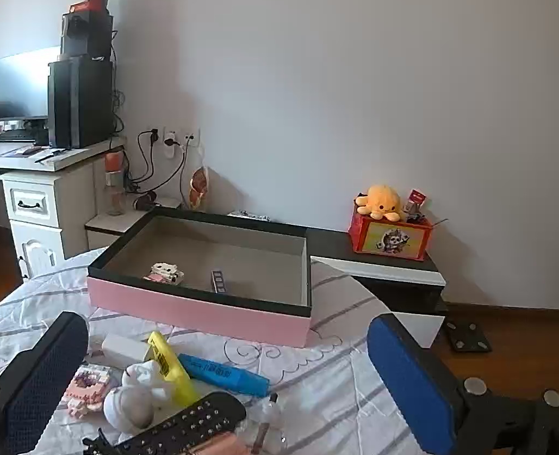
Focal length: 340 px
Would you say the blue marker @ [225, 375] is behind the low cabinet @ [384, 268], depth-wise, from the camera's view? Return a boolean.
False
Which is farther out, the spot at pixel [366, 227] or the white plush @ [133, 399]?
The spot at pixel [366, 227], I'd say.
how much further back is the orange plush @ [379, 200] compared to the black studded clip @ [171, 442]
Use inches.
41.4 inches, approximately.
